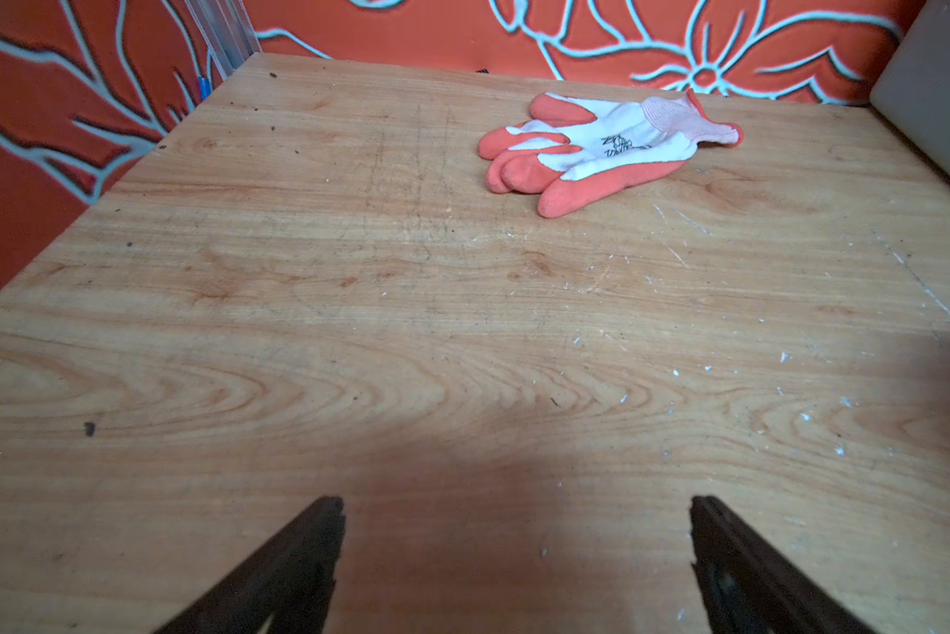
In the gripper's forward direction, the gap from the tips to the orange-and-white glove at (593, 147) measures twenty-four centimetres.
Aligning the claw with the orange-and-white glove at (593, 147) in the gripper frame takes six centimetres to the right and seven centimetres up.
